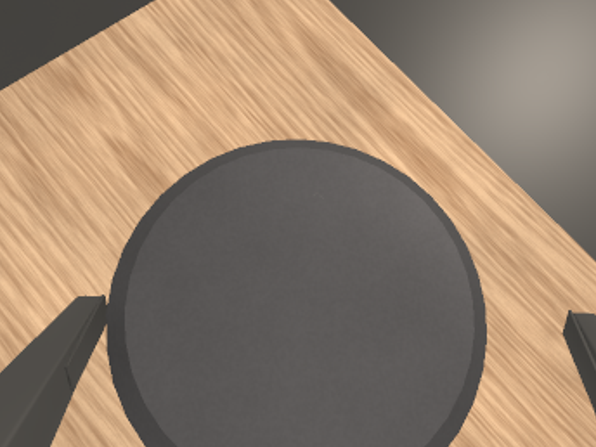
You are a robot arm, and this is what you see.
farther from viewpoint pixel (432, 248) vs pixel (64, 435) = pixel (64, 435)
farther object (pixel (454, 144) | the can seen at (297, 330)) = pixel (454, 144)
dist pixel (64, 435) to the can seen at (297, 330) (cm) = 12.9
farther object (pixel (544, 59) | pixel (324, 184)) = pixel (544, 59)
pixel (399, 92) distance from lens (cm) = 26.7
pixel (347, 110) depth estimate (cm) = 26.2
